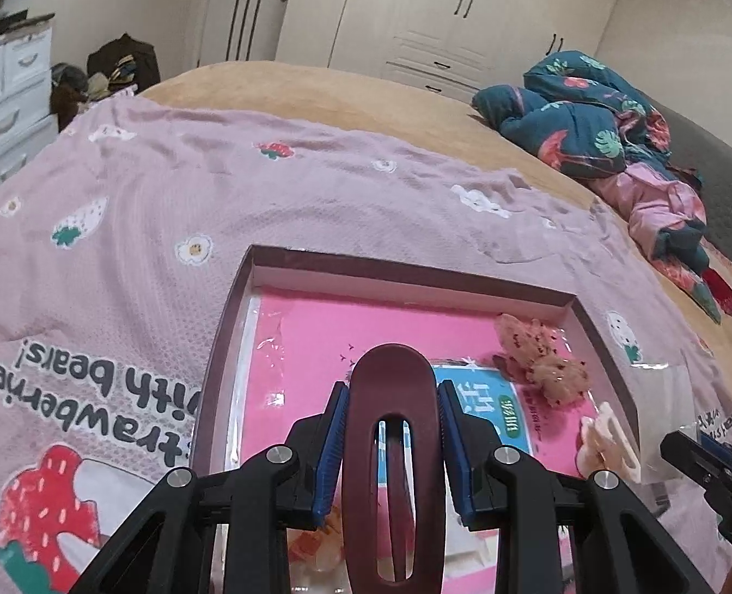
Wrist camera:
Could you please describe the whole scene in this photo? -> A black gripper with blue finger pads holds a glossy dark red, loop-shaped item above a shallow box of small accessories and pink packaging. The box rests on a lilac blanket printed with strawberries and lettering. Behind it are bunched-up floral bedding and pale cabinets.
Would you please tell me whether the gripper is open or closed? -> It is closed around an object.
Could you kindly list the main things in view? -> Gripper, dark red looped item, shallow box, pink packaging, fuzzy brown accessory, white curved item, lilac blanket, floral bedding, cabinets.
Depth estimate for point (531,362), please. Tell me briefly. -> 8.8 inches.
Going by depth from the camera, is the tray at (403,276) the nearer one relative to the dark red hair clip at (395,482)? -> no
